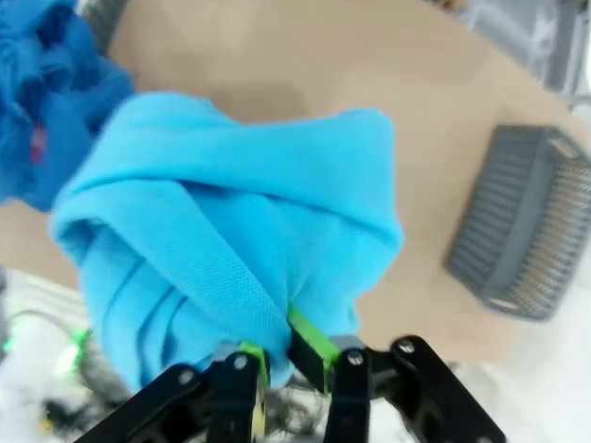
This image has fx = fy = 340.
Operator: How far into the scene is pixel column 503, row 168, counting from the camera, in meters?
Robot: 0.467m
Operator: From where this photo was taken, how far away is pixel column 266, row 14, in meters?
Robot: 0.403m
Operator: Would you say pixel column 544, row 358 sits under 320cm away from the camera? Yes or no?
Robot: yes
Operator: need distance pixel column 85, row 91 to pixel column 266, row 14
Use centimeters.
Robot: 25.4cm
